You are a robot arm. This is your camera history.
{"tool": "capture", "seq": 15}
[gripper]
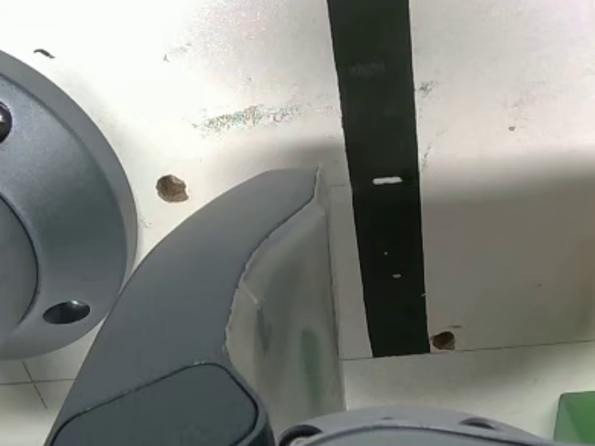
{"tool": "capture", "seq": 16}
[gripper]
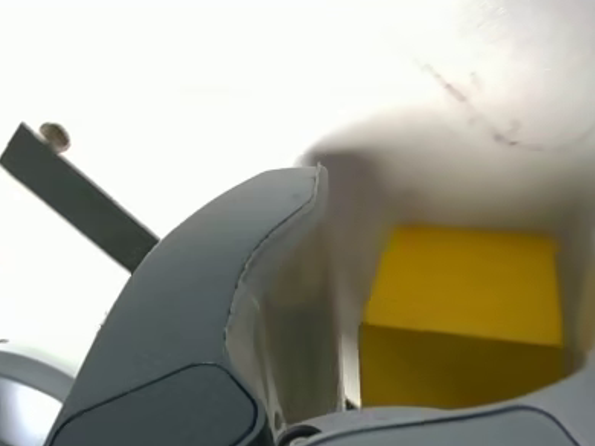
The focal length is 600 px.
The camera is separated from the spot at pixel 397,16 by 125mm.
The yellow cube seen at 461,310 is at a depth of 116mm.
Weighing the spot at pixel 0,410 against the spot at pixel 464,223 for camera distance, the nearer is the spot at pixel 464,223.
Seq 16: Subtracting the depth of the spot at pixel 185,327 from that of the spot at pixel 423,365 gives 34mm.
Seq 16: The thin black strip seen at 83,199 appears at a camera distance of 178mm.
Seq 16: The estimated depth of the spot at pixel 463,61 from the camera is 125mm.
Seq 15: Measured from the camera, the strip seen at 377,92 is 158mm away.
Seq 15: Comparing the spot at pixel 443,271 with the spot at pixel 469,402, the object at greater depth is the spot at pixel 469,402.
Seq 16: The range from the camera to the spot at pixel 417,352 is 115mm.
